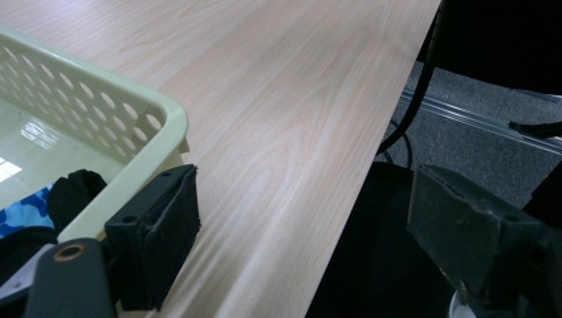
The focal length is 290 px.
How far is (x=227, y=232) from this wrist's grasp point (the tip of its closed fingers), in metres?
0.09

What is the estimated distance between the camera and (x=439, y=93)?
1369 millimetres

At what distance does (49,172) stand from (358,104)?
0.24 metres

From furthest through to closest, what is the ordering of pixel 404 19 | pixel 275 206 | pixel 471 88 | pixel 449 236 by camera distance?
1. pixel 471 88
2. pixel 404 19
3. pixel 275 206
4. pixel 449 236

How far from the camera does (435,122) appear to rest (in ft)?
4.10

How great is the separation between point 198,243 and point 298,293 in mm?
65

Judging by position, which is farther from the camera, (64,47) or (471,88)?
(471,88)

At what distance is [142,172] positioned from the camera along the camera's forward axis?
0.10 m

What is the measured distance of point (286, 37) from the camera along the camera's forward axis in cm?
31.1

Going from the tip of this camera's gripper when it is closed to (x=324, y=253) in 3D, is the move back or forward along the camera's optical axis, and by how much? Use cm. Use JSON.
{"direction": "forward", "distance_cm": 5.9}

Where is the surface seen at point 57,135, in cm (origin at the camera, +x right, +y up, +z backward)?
(-16.6, 1.7, -21.1)

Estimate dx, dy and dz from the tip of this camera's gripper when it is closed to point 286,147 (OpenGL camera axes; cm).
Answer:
(-0.5, 1.6, -10.6)

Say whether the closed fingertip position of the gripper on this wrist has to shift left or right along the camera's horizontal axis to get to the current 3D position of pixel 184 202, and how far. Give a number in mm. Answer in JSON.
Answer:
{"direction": "left", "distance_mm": 38}

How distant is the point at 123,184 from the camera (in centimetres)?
9.8

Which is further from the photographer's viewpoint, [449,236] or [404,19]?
[404,19]

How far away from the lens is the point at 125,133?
6.24 inches

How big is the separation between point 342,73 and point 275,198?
0.15 m

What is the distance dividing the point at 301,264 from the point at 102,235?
0.11 m

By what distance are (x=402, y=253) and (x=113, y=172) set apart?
268mm

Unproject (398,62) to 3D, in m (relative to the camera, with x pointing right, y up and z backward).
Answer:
(0.120, 0.099, -0.294)

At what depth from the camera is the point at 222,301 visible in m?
0.15

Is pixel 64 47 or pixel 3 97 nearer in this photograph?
pixel 3 97

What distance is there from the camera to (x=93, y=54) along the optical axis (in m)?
0.28

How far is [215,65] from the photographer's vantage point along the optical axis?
0.28m

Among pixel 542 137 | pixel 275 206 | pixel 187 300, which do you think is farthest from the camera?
pixel 542 137

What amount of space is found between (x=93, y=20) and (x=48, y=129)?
0.17 metres

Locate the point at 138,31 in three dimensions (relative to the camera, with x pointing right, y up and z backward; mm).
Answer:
(-153, 138, -307)
